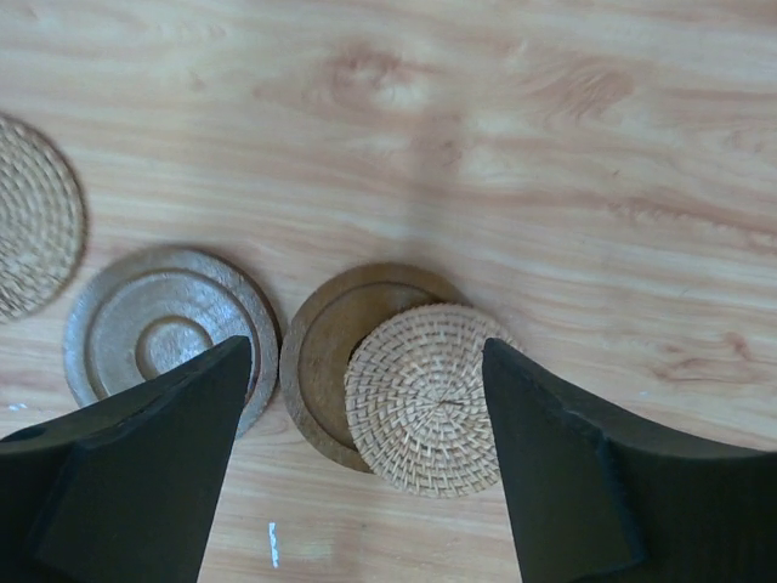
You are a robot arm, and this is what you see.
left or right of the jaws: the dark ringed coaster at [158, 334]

Left

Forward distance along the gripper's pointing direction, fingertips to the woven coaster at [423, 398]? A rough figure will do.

Roughly 3 centimetres

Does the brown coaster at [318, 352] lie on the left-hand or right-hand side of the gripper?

Left

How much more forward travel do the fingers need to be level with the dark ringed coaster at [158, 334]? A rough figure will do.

Roughly 6 centimetres

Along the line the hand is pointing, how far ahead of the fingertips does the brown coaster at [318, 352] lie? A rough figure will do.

Roughly 5 centimetres

